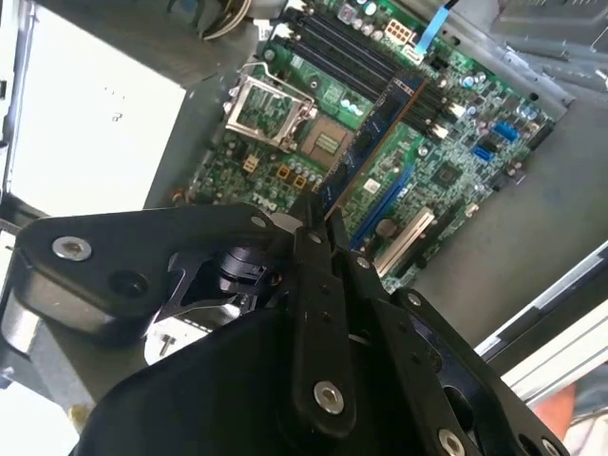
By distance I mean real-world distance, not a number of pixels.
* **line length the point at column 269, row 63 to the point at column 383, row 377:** 29.0 cm
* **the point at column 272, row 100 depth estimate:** 32.6 cm
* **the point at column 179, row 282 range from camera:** 9.2 cm
